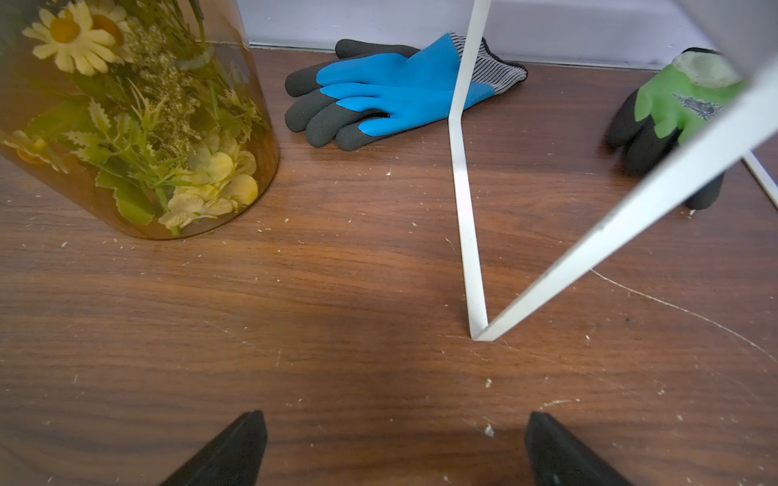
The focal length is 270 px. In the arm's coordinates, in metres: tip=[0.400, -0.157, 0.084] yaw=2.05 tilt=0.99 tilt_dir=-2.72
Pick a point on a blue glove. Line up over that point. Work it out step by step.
Blue glove: at (393, 88)
Spot straight below the gripper: (380, 422)
Gap right in the image ~ 0.007 m
Gap up in the image ~ 0.250 m
Image right, in the arm's axes = (cos(yaw), sin(yaw)) = (cos(2.05), sin(2.05)) = (-0.461, 0.887)
Image up, in the arm's axes = (-sin(yaw), cos(yaw)) = (-0.887, -0.461)
Move = gap right * image right + gap up * image up = 0.007 * (-0.461, 0.887) + 0.250 * (-0.887, -0.461) = (-0.225, -0.109) m
Target = tip + move = (0.400, -0.157) + (-0.225, -0.109) = (0.175, -0.266) m
Distance to move = sqrt((-0.225)**2 + (-0.109)**2) = 0.250 m
Lined up before moving (within 0.02 m)? 0.250 >= 0.02, so no
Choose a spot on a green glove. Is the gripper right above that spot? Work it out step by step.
Green glove: at (668, 110)
Spot straight below the gripper: (380, 422)
Gap right in the image ~ 0.253 m
Gap up in the image ~ 0.228 m
Image right, in the arm's axes = (cos(yaw), sin(yaw)) = (cos(2.05), sin(2.05)) = (-0.461, 0.887)
Image up, in the arm's axes = (-sin(yaw), cos(yaw)) = (-0.887, -0.461)
Move = gap right * image right + gap up * image up = 0.253 * (-0.461, 0.887) + 0.228 * (-0.887, -0.461) = (-0.319, 0.119) m
Target = tip + move = (0.400, -0.157) + (-0.319, 0.119) = (0.081, -0.038) m
Distance to move = sqrt((-0.319)**2 + 0.119**2) = 0.340 m
Lined up (within 0.02 m)? 0.340 >= 0.02, so no
